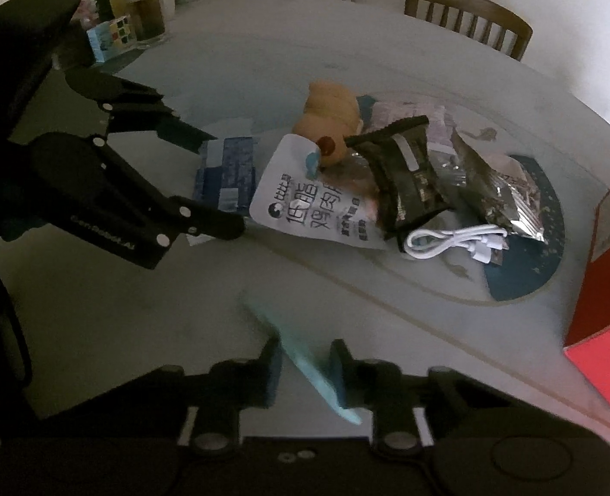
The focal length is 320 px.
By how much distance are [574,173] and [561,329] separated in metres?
0.221

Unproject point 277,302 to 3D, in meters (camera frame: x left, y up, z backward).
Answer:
(0.016, -0.033, -0.191)

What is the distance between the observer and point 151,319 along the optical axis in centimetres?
18.3

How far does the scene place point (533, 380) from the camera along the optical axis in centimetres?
16.0

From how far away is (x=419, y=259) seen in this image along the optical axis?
20.5 cm

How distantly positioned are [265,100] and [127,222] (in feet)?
0.739

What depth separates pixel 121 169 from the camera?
0.143 metres

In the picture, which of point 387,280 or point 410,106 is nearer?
point 387,280

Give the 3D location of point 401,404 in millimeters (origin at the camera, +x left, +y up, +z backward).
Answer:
(-24, -38, -70)

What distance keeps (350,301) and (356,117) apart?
0.456ft

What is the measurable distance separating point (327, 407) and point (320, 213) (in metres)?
0.111

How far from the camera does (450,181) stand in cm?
20.4

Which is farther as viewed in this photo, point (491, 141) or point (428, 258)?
point (491, 141)

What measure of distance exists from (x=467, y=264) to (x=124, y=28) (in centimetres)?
64.2

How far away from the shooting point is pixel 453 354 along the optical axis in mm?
173

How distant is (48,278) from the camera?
0.651 ft

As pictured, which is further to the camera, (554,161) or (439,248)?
(554,161)

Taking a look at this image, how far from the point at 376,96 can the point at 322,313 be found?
0.250m

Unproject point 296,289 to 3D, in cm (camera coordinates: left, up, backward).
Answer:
(0.5, -2.5, -19.6)

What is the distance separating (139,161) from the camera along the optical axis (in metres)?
0.262

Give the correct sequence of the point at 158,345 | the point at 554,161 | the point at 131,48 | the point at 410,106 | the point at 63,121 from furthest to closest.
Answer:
the point at 131,48, the point at 554,161, the point at 410,106, the point at 158,345, the point at 63,121

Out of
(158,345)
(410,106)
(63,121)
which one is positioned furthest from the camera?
(410,106)

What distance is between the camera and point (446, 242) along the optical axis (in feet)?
0.649
